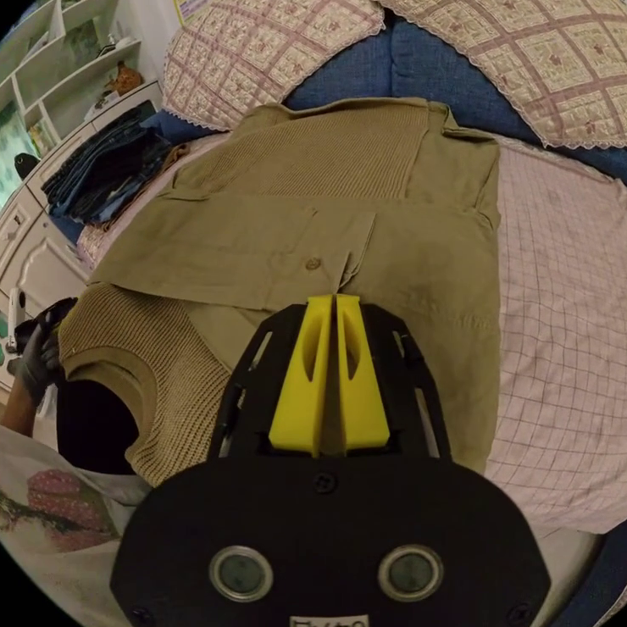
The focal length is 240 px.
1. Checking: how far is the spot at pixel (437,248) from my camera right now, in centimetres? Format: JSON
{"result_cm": 29.0}
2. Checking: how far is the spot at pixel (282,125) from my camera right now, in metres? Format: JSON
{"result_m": 0.609}
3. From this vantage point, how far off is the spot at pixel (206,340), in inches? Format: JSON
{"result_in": 12.1}
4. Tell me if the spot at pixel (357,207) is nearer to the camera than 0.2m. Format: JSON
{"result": false}
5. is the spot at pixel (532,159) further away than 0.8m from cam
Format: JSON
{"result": false}
